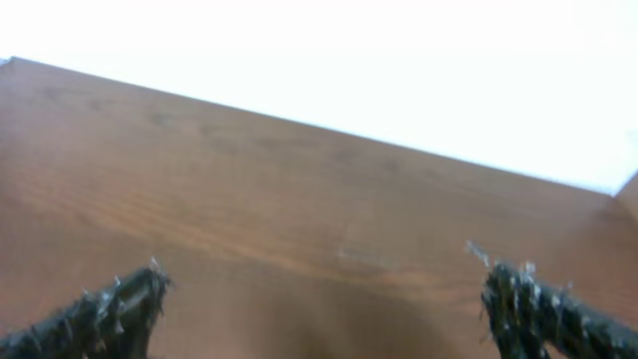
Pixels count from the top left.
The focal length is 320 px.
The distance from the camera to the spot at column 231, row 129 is 23 in.
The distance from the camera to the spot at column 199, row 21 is 22 in.
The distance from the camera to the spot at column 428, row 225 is 19 in.
